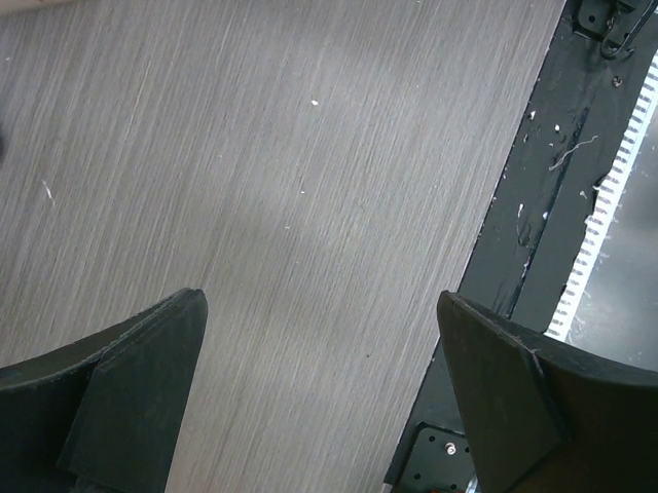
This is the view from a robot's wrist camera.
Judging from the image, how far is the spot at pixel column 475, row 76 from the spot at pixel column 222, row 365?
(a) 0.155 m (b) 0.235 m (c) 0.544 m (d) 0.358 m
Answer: (d) 0.358 m
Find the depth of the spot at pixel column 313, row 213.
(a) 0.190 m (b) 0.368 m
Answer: (b) 0.368 m
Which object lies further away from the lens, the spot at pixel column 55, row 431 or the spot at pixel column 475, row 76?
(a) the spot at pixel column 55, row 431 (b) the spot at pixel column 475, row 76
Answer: (b) the spot at pixel column 475, row 76
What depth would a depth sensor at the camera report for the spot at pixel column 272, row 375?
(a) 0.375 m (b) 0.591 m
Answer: (a) 0.375 m
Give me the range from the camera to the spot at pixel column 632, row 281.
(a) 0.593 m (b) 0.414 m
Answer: (b) 0.414 m
